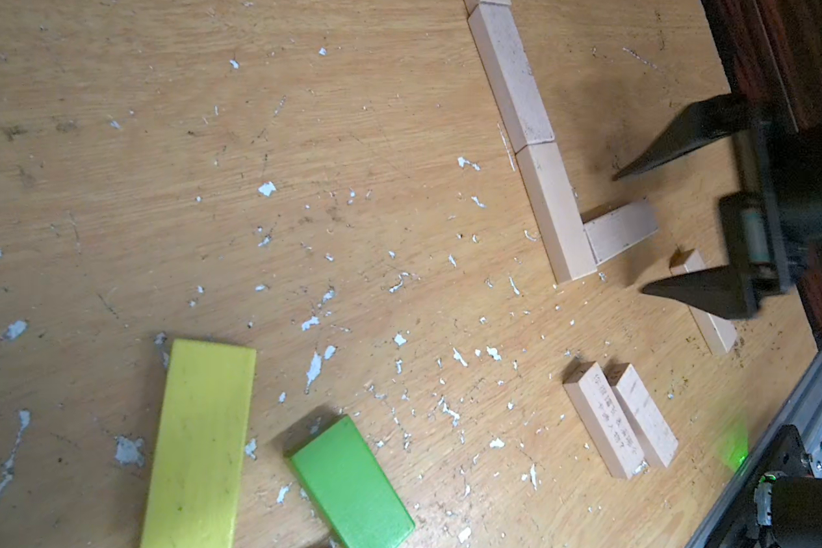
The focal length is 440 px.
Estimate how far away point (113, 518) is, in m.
0.158
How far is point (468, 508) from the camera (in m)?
0.240
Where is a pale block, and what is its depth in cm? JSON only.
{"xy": [596, 403], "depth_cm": 28.9}
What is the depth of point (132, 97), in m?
0.180
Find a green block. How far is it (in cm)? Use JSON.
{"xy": [340, 473], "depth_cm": 19.0}
